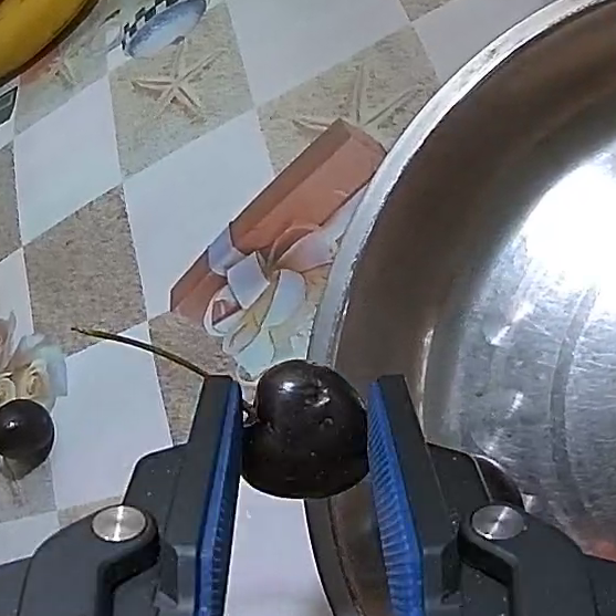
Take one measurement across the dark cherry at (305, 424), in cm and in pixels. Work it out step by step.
True size ≈ 2.7 cm
Opposite edges: (305, 361), (305, 498)
Size in pixels = 498 - 361 = 137 px
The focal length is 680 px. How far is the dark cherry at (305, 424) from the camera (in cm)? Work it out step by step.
Depth = focal length · true size / size in pixels = 680 · 2.7 / 137 = 13.4 cm
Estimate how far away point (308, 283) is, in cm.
22.4
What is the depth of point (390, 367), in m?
0.18
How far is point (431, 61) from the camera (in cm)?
22.6
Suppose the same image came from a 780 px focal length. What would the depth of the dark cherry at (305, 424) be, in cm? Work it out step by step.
Depth = focal length · true size / size in pixels = 780 · 2.7 / 137 = 15.4 cm
